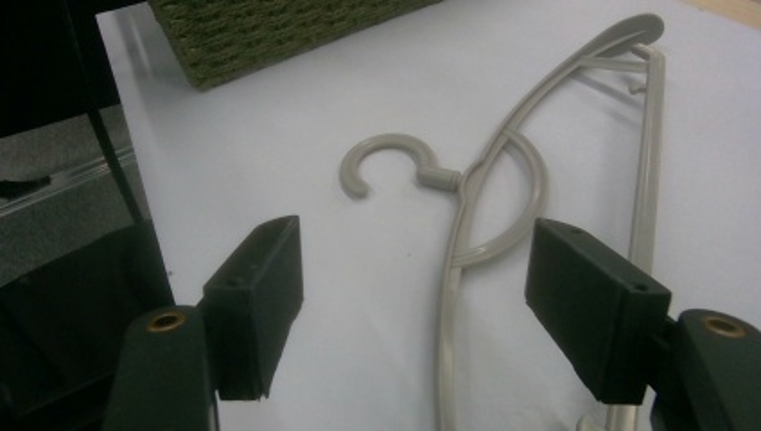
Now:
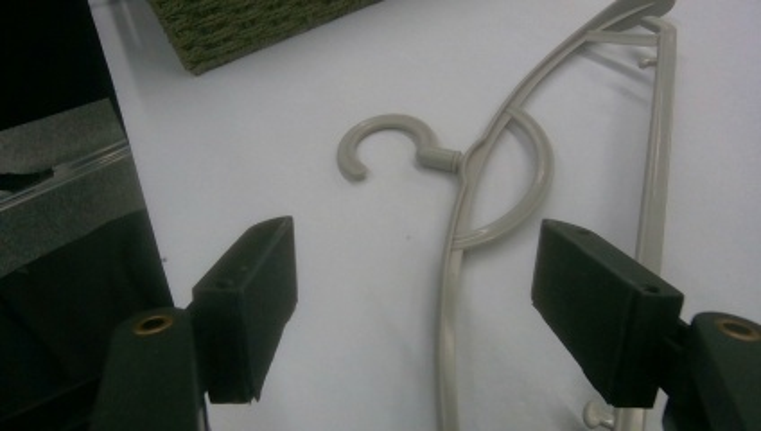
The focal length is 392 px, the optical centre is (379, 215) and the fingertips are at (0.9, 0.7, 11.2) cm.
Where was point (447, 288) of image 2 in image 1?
[446, 305]
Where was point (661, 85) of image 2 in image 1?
[650, 111]
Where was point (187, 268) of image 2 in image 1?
[192, 281]
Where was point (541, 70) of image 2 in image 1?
[536, 94]
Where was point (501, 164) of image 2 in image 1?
[498, 184]
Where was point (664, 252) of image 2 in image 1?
[654, 270]
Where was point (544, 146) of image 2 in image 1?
[540, 167]
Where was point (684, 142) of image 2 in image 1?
[673, 166]
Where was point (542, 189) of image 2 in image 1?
[538, 209]
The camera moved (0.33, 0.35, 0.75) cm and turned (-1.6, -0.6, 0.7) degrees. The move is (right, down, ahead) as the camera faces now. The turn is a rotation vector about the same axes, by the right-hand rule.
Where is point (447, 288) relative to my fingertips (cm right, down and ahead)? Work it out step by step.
In image 1: (446, 305)
Lens distortion: small
With the camera's turn undone = (446, 305) rotated by (1.6, 0.6, -0.7) degrees = (451, 293)
Parallax in y = 293 - 288 = 5 px, too small to triangulate
Depth by eye ~ 19.8 cm
Right of the camera = (x - centre x) * depth / focal length = (447 - 379) * 19.8 / 392 = 3.4 cm
Down from the camera = (y - centre y) * depth / focal length = (288 - 215) * 19.8 / 392 = 3.7 cm
From the fingertips = (right, down, depth) - fingertips = (3.4, 3.7, 19.8) - (0.9, 0.7, 11.2) = (2.5, 3.0, 8.6) cm
Between the fingers? no
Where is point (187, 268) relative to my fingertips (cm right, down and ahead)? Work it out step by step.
In image 1: (192, 281)
Lens distortion: small
With the camera's turn undone = (192, 281) rotated by (1.6, 0.6, -0.7) degrees = (199, 272)
Parallax in x = 199 - 187 = 12 px
Pixels from centre = 199 - 379 = -180 px
Depth = (focal length * move right - pixels from centre * move ahead) / parallax = (392 * 0.33 - (-180) * 0.75) / 12 = (129.36 - (-135)) / 12 = 264.36 / 12 = 22.0 cm
Right of the camera = (x - centre x) * depth / focal length = (187 - 379) * 22.0 / 392 = -10.8 cm
Down from the camera = (y - centre y) * depth / focal length = (268 - 215) * 22.0 / 392 = 3.0 cm
From the fingertips = (right, down, depth) - fingertips = (-10.8, 3.0, 22.0) - (0.9, 0.7, 11.2) = (-11.7, 2.3, 10.8) cm
Between the fingers? no
